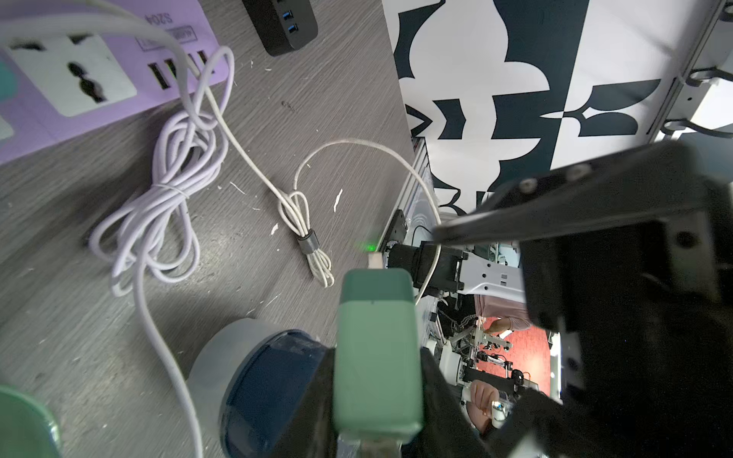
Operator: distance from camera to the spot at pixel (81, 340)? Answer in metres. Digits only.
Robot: 0.151
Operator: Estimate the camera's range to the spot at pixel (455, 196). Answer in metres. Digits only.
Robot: 0.755
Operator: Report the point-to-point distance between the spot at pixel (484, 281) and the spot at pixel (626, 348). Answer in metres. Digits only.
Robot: 0.315
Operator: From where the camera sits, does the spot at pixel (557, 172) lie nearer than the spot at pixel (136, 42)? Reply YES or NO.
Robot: YES
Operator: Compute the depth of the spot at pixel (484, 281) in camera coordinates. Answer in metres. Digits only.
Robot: 0.399
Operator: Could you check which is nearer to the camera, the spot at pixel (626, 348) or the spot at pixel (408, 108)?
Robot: spot at pixel (626, 348)
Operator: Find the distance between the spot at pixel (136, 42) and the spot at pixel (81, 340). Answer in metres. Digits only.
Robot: 0.162
